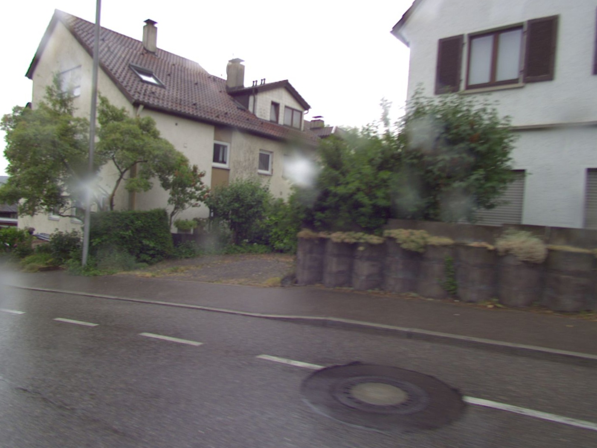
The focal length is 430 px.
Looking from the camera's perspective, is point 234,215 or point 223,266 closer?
point 223,266

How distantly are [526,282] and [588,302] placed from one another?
717mm

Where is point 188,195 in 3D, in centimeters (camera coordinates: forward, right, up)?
(1372, -363, 91)

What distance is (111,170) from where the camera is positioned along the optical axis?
15.5 meters

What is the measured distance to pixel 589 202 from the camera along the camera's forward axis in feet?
29.7

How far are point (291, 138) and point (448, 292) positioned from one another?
16.4 m

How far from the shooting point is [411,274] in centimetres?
719

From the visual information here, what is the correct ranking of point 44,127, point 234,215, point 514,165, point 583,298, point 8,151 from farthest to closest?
point 234,215 > point 8,151 > point 44,127 > point 514,165 > point 583,298

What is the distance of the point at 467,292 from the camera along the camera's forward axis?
679 centimetres

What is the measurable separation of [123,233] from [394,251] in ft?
24.8

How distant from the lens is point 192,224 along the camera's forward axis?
14.0 m

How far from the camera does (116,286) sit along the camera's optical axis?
11.2 m

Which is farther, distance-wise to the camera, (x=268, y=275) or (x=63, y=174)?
(x=63, y=174)

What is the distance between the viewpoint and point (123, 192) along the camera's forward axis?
1496 centimetres

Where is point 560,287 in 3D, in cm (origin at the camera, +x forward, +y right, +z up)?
(618, 351, -83)

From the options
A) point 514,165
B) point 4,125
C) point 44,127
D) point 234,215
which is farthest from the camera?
point 234,215

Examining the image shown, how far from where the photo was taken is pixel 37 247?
15.7m

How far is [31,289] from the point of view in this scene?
30.0 ft

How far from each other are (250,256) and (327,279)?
21.1ft

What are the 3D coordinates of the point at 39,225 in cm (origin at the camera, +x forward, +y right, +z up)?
(1958, -1266, -9)

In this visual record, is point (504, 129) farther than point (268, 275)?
No

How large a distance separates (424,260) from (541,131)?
4389 mm

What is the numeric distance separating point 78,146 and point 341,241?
785 centimetres
